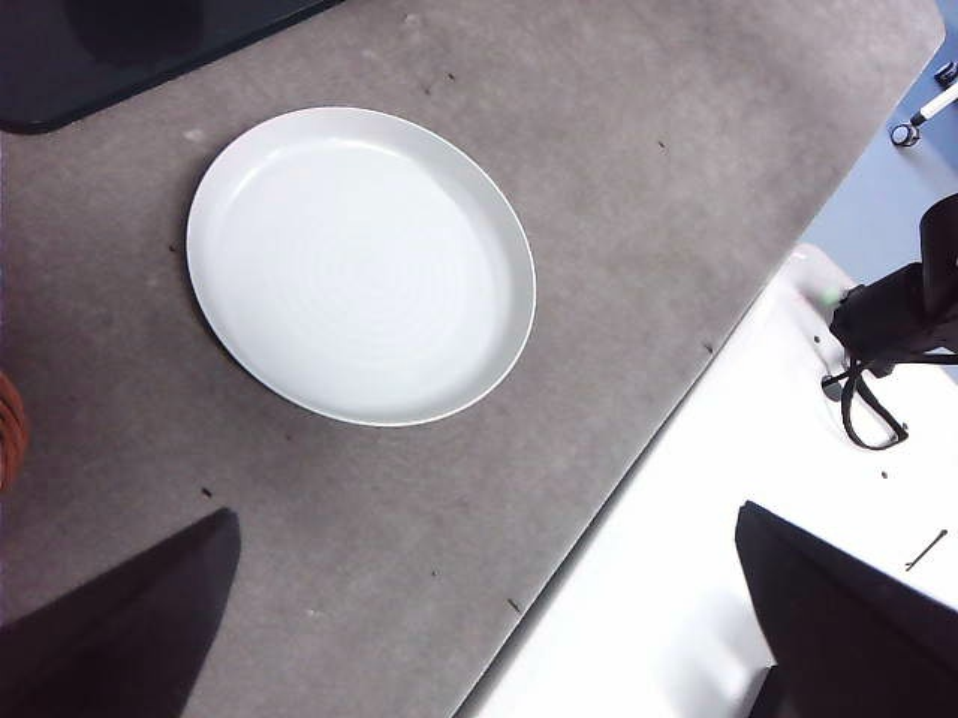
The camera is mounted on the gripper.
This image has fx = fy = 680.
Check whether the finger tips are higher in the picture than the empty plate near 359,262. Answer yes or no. no
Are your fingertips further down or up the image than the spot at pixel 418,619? up
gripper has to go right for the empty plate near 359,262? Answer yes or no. no
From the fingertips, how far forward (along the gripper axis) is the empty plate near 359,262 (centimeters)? 26.6cm
